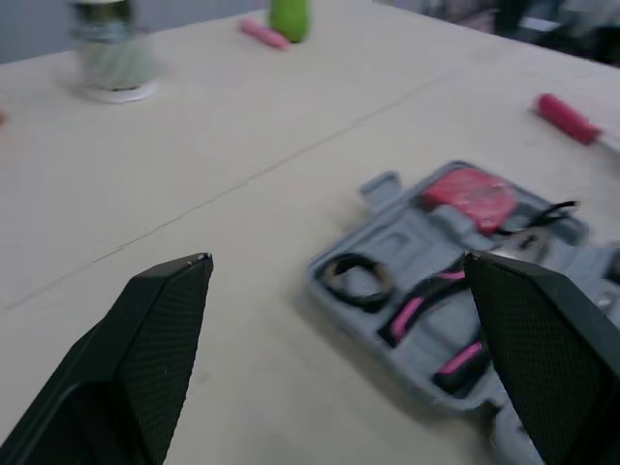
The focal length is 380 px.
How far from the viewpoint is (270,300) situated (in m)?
0.244

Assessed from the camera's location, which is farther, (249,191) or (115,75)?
(115,75)

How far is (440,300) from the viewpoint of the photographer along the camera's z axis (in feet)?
0.778

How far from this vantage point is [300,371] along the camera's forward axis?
0.210m

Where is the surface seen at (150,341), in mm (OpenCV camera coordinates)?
(-27, 19, 65)

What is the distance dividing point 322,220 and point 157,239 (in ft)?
0.416

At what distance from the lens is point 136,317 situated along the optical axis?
0.211 ft

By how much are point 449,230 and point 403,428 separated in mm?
145

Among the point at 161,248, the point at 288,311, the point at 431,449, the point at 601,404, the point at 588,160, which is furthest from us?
the point at 588,160

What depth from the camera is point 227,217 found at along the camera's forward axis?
304 millimetres

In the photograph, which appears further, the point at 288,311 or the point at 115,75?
the point at 115,75

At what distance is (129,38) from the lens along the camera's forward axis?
0.390 m

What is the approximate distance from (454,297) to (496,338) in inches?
6.41

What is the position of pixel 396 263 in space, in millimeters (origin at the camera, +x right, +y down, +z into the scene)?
(60, 21, 258)

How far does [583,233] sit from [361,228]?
16.6 cm

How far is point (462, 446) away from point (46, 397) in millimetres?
188

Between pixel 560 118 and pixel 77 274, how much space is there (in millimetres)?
522

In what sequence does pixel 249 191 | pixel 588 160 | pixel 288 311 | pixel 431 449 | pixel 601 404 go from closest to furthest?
pixel 601 404, pixel 431 449, pixel 288 311, pixel 249 191, pixel 588 160

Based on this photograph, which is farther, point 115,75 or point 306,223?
point 115,75

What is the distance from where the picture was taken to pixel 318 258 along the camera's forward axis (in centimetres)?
24.5

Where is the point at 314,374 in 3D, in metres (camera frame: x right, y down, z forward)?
(0.003, 0.078, 0.209)

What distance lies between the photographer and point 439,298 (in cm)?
23.5

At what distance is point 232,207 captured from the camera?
313 mm
